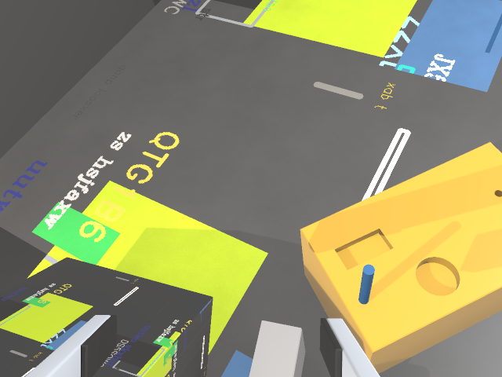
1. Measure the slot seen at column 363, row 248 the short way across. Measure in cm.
1.2 cm
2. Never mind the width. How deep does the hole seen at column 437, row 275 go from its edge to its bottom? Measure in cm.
0.6 cm
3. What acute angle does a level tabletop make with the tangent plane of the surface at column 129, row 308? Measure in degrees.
41°
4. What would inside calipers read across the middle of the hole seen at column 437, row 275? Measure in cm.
1.9 cm
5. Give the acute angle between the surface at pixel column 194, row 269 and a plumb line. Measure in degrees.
90°
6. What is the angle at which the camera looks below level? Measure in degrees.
55°
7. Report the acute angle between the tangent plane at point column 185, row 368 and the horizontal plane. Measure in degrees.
90°
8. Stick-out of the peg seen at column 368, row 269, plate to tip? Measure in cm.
3.3 cm
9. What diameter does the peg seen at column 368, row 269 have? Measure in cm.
0.5 cm
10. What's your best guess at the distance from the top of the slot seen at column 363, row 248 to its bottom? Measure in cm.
0.5 cm
